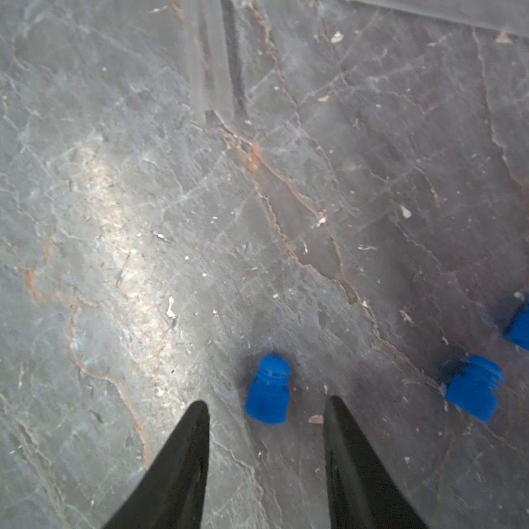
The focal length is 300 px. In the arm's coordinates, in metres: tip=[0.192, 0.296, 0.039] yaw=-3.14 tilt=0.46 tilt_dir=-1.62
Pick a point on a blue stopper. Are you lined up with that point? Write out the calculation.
Blue stopper: pixel (267, 401)
Spot straight below the gripper: (262, 393)
Error right in the picture ≈ 0.002 m
Error up in the picture ≈ -0.003 m
Picture right, in the arm's axes = (cos(yaw), sin(yaw)) = (cos(-3.14), sin(-3.14)) = (-1.000, -0.002)
Picture up, in the arm's axes = (-sin(yaw), cos(yaw)) = (0.002, -1.000)
Move = error right · picture right + error up · picture up = 0.002 · (-1.000, -0.002) + (-0.003) · (0.002, -1.000) = (-0.002, 0.003) m
Target = tip + move = (0.192, 0.296) + (-0.002, 0.003) = (0.190, 0.299) m
Distance to move = √((-0.002)² + 0.003²) = 0.004 m
Lined up (within 0.02 m)? 0.004 < 0.02, so yes
